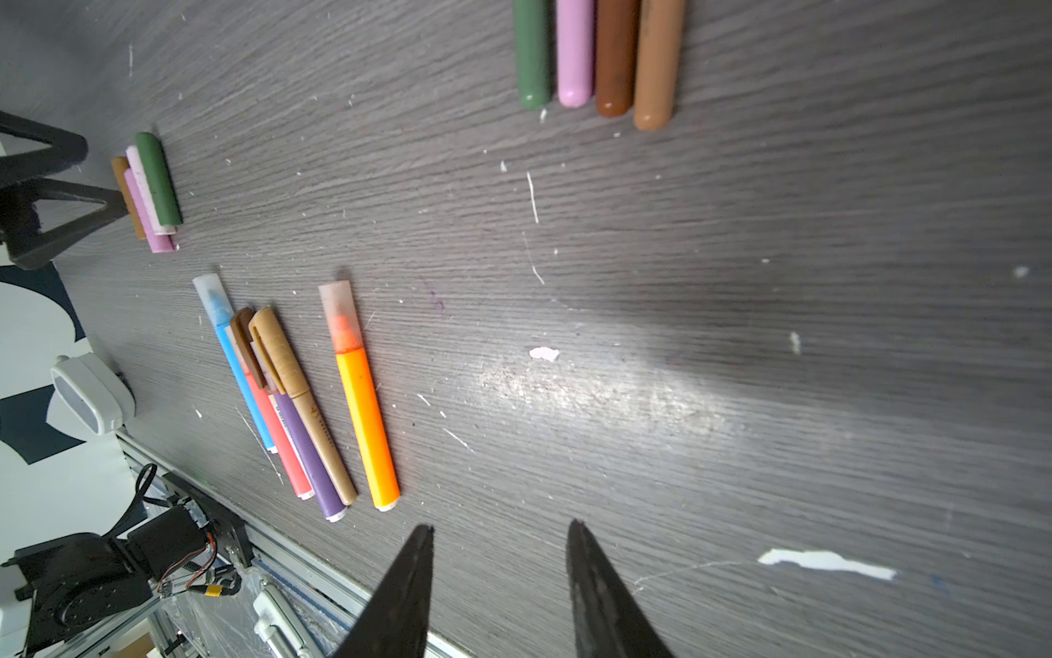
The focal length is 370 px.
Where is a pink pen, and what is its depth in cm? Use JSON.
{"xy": [571, 39], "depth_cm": 10.5}
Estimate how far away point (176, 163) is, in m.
0.256
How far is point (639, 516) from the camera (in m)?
0.151
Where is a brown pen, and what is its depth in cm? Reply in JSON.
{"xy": [652, 51], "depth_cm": 9.7}
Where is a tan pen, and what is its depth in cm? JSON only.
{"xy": [268, 334], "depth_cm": 23.8}
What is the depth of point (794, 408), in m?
0.112
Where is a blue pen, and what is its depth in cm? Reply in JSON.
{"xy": [210, 286], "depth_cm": 26.6}
